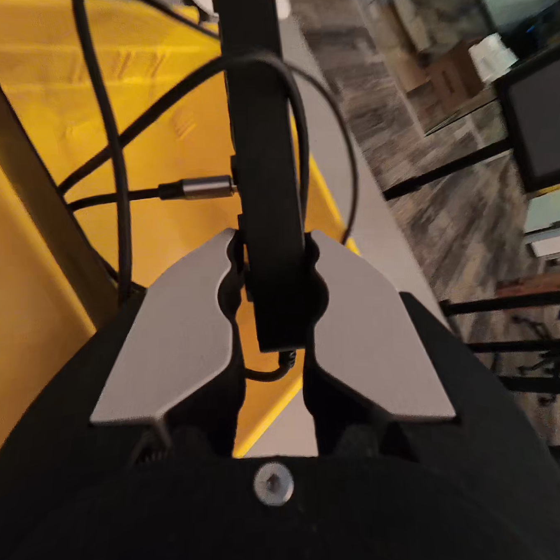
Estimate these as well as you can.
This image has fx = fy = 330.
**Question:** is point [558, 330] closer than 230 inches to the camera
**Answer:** Yes.

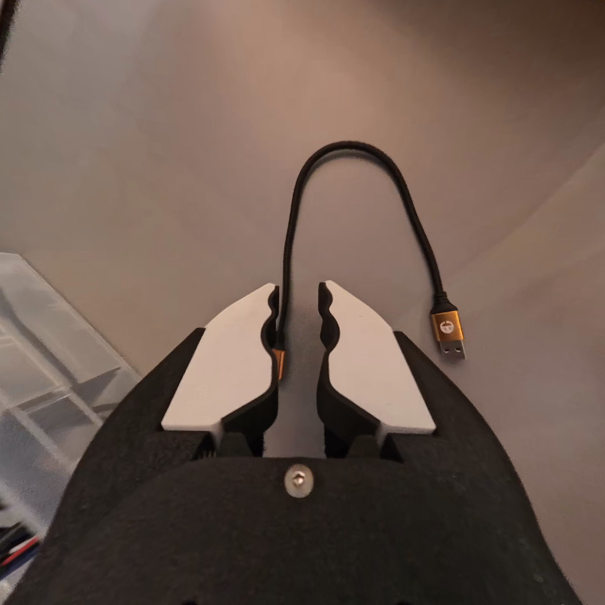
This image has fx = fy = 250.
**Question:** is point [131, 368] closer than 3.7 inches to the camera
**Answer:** No.

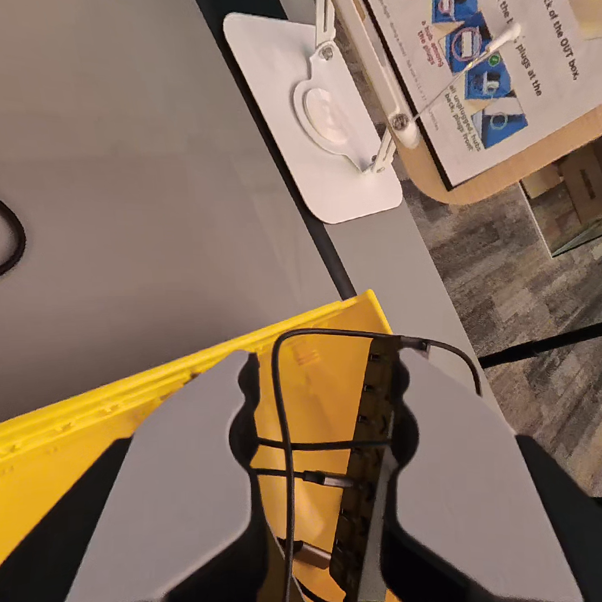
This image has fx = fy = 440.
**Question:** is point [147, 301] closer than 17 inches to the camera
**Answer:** Yes.

